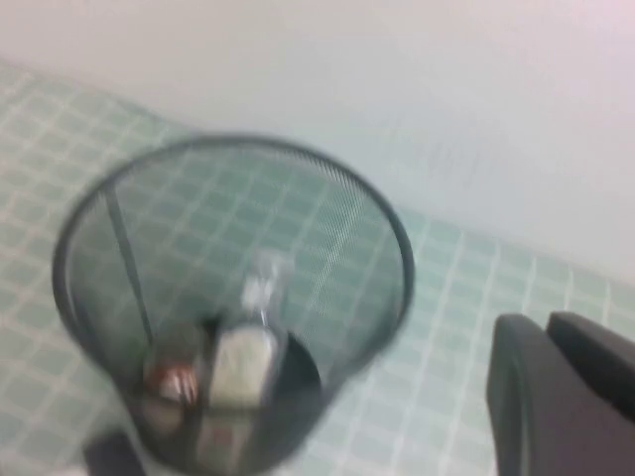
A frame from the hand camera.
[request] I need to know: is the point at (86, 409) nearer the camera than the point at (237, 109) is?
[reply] Yes
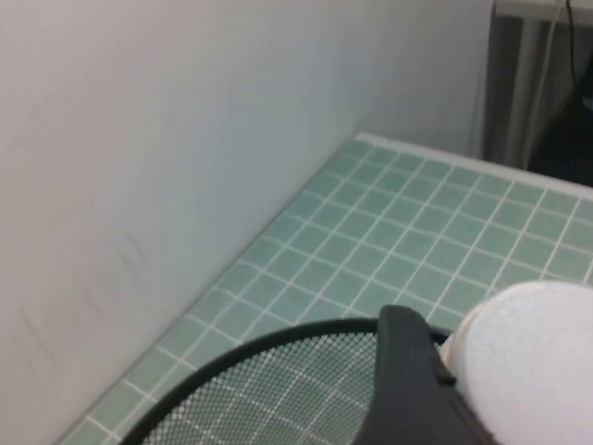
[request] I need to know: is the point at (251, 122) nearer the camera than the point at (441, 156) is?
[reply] Yes
